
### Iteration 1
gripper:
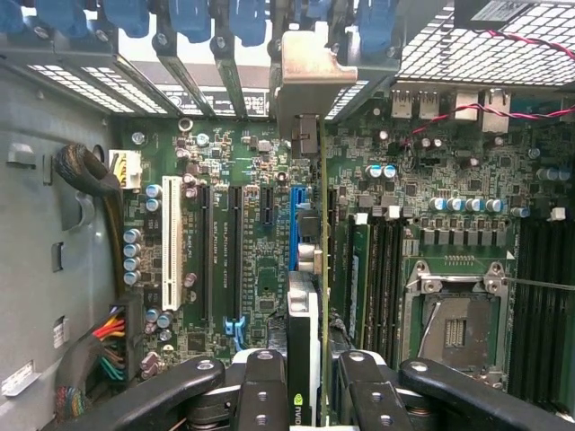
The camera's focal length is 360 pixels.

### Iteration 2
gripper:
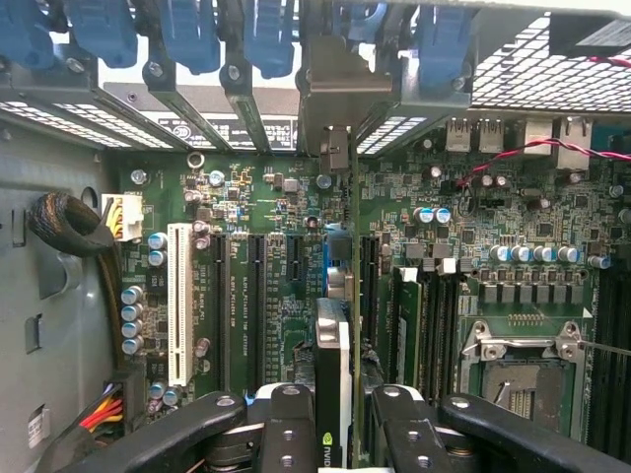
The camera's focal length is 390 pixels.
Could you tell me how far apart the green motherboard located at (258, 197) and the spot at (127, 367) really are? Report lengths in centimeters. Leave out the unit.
11.5
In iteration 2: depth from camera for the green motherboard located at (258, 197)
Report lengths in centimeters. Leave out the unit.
21.3
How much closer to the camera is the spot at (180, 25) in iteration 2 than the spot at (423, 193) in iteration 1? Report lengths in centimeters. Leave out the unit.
15.5
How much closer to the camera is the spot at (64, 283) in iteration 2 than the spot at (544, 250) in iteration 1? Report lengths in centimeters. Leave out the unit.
7.9
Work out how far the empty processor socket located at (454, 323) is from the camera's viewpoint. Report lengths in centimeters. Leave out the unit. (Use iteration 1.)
25.0
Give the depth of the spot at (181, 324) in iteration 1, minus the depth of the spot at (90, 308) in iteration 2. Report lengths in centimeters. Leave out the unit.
4.5
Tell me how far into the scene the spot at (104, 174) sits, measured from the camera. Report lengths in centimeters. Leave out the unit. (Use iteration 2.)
20.3
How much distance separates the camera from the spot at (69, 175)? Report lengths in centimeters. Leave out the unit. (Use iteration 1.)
16.7
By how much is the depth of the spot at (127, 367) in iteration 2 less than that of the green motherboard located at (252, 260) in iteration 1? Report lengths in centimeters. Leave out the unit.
3.4
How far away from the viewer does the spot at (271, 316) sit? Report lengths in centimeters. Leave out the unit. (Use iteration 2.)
21.8
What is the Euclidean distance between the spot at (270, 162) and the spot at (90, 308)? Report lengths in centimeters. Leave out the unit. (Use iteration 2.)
11.9
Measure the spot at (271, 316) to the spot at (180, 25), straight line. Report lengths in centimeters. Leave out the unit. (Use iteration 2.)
15.9
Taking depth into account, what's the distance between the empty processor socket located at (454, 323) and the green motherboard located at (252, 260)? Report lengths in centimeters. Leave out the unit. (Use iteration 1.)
15.0
